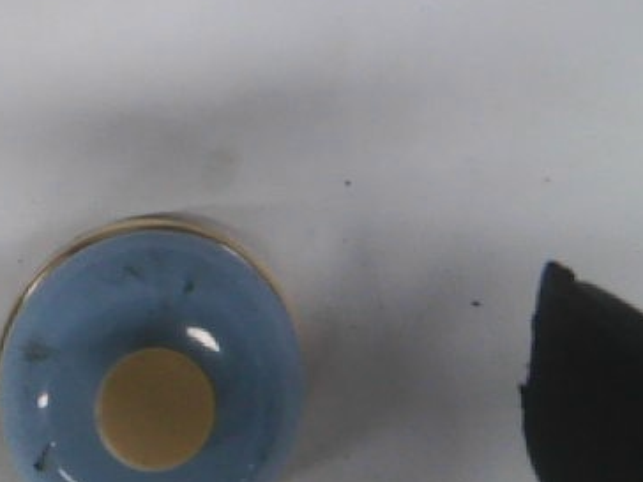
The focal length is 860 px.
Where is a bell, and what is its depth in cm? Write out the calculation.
Location: (151, 408)
Endpoints: (1, 415), (297, 349)
Apparent size = √((297 - 1)² + (415 - 349)²) = 303 px
Actual size ≈ 5.5 cm
Depth = focal length · actual size / apparent size = 860 · 5.5 / 303 = 15.6 cm
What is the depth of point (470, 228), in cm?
20.1
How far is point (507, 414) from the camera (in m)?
0.197
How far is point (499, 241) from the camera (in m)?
0.202
